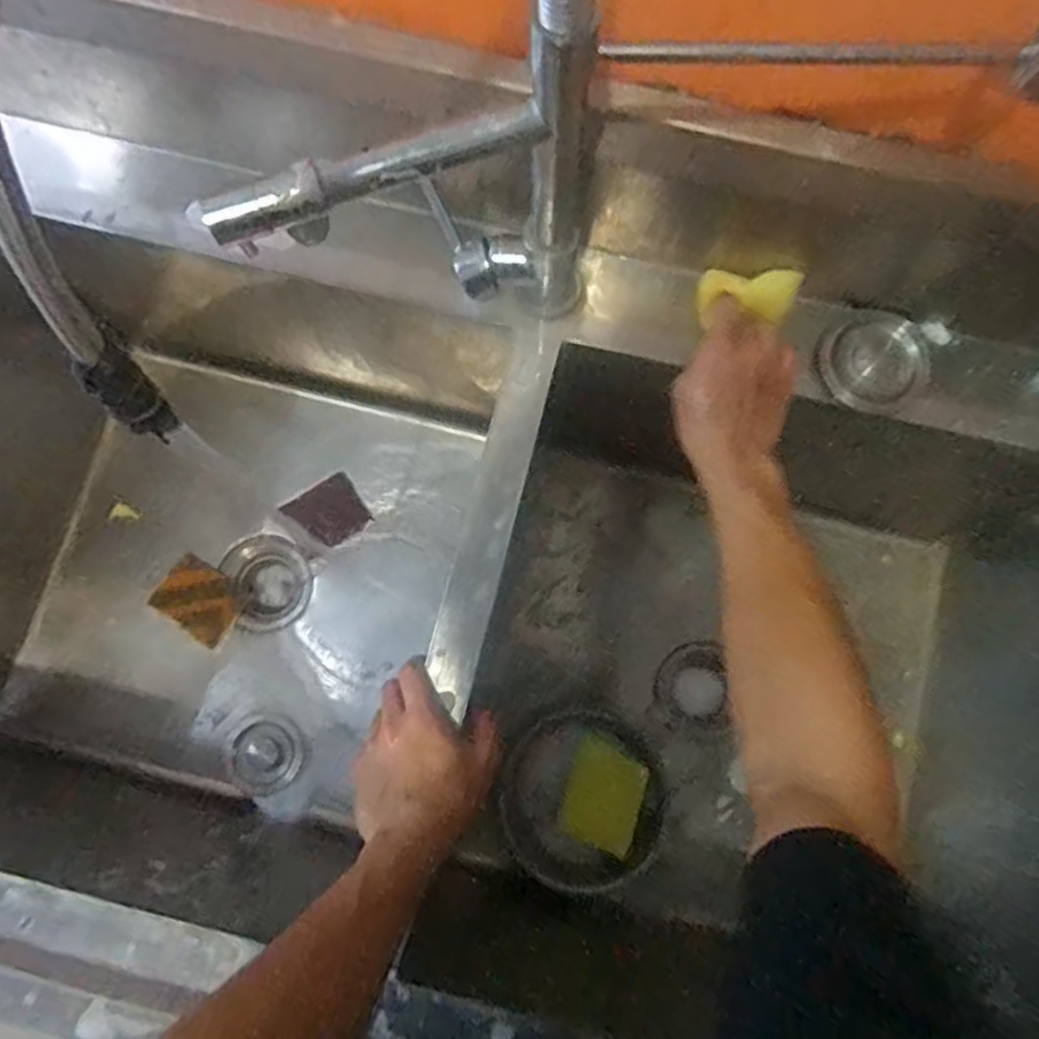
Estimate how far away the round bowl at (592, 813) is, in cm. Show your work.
Edges: (581, 709), (581, 895)
True size ≈ 20.4 cm
Apparent size = 895 - 709 = 186 px
Focal length ≈ 710 px
Depth = focal length · true size / apparent size = 710 · 20.4 / 186 = 77.9 cm
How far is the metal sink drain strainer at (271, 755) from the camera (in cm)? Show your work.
Edges: (266, 714), (266, 797)
True size ≈ 9.4 cm
Apparent size = 797 - 714 = 83 px
Depth = focal length · true size / apparent size = 710 · 9.4 / 83 = 80.4 cm
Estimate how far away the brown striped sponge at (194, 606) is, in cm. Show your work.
Edges: (167, 573), (233, 624)
True size ≈ 10.0 cm
Apparent size = √((233 - 167)² + (624 - 573)²) = 83 px
Depth = focal length · true size / apparent size = 710 · 10.0 / 83 = 85.5 cm
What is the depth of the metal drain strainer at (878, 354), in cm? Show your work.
Edges: (812, 361), (930, 361)
True size ≈ 9.6 cm
Apparent size = 930 - 812 = 118 px
Depth = focal length · true size / apparent size = 710 · 9.6 / 118 = 57.8 cm
